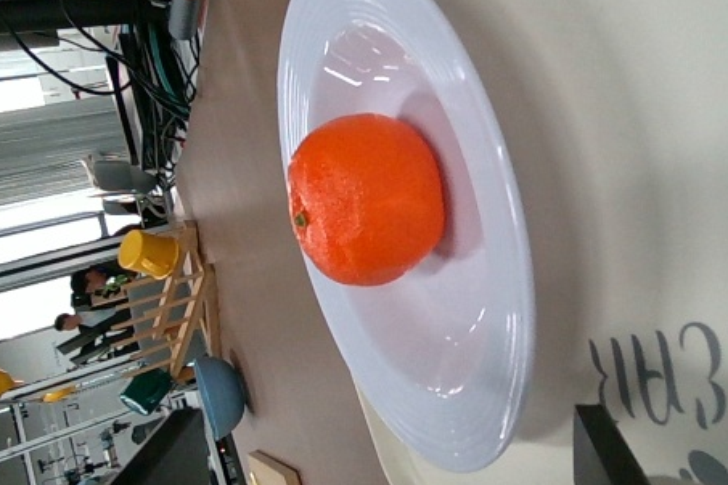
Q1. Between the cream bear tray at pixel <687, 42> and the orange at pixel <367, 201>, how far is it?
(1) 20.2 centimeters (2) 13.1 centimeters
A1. 2

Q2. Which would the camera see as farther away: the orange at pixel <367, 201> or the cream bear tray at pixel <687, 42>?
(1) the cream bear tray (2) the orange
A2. 2

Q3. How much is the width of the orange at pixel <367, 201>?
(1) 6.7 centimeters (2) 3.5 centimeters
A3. 1

